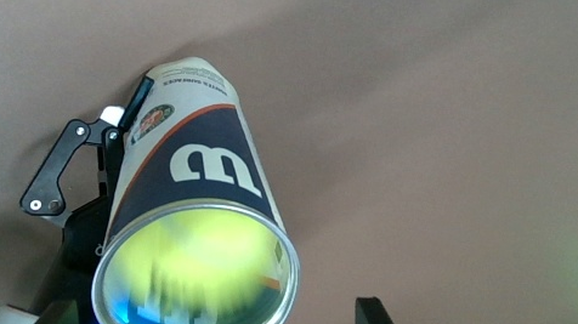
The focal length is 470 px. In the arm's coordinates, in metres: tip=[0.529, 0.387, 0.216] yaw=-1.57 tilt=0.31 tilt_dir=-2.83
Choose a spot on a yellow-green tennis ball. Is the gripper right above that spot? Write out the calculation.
Yellow-green tennis ball: pixel (192, 273)
Where the gripper would land: (216, 277)
Offset right in the picture ≈ -0.008 m
Offset up in the picture ≈ 0.002 m
Picture right, in the arm's axes = (cos(yaw), sin(yaw)) = (cos(-1.57), sin(-1.57)) = (0.001, -1.000)
Picture up, in the arm's axes = (-sin(yaw), cos(yaw)) = (1.000, 0.001)
Move = offset right · picture right + offset up · picture up = -0.008 · (0.001, -1.000) + 0.002 · (1.000, 0.001) = (0.002, 0.008) m
Target = tip + move = (0.529, 0.387) + (0.002, 0.008) = (0.531, 0.395) m
Distance to move = √(0.002² + 0.008²) = 0.008 m
Lined up (within 0.02 m)? 0.008 < 0.02, so yes
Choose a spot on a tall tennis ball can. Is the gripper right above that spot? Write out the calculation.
Tall tennis ball can: pixel (198, 164)
Where the gripper would land: (216, 277)
Offset right in the picture ≈ -0.004 m
Offset up in the picture ≈ 0.037 m
Picture right, in the arm's axes = (cos(yaw), sin(yaw)) = (cos(-1.57), sin(-1.57)) = (0.001, -1.000)
Picture up, in the arm's axes = (-sin(yaw), cos(yaw)) = (1.000, 0.001)
Move = offset right · picture right + offset up · picture up = -0.004 · (0.001, -1.000) + 0.037 · (1.000, 0.001) = (0.037, 0.004) m
Target = tip + move = (0.529, 0.387) + (0.037, 0.004) = (0.566, 0.391) m
Distance to move = √(0.037² + 0.004²) = 0.037 m
Lined up (within 0.02 m)? 0.037 ≥ 0.02, so no
